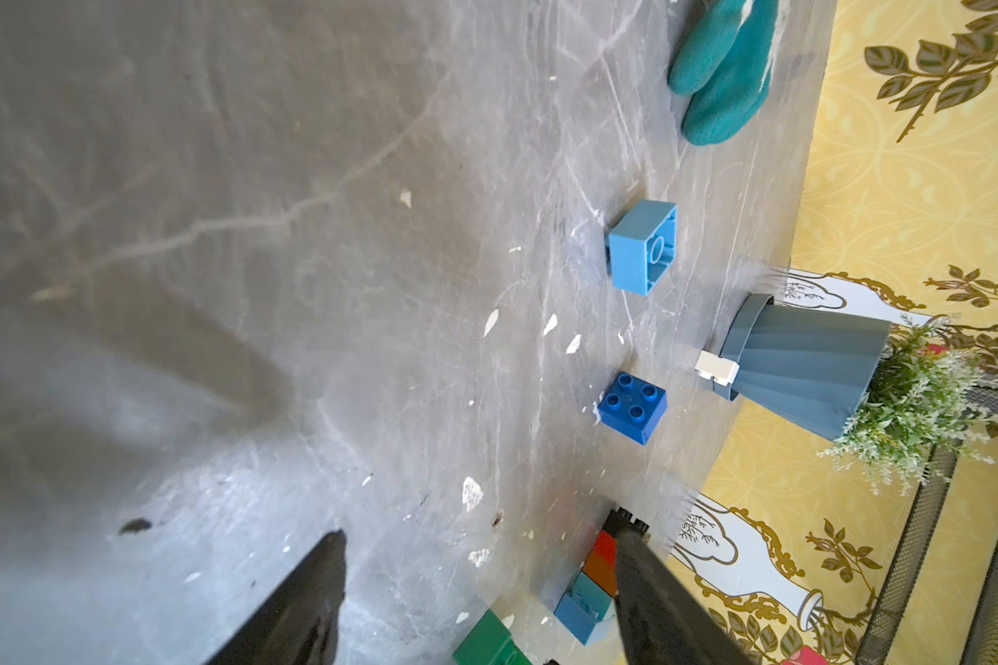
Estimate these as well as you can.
Input: How far forward, along the gripper's axis, is the dark blue square lego brick @ (635,402) from the tips of the jaws?
Output: 14 cm
Input: Is the dark blue square lego brick @ (635,402) on the gripper's right or left side?
Output: Right
